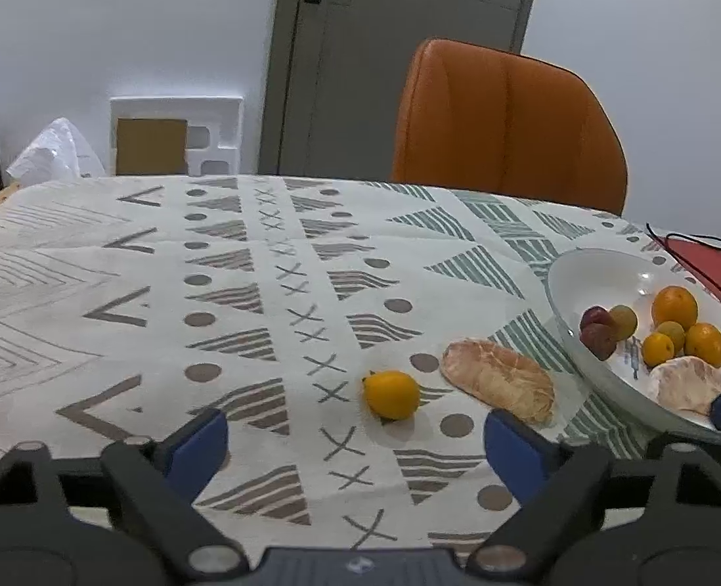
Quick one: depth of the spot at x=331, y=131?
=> I'd estimate 64.8 inches.
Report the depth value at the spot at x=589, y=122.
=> The camera is 30.5 inches from the spot at x=589, y=122.
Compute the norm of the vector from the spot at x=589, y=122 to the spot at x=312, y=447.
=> Estimated: 31.6 inches.
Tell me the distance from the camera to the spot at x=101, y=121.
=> Maybe 56.2 inches.
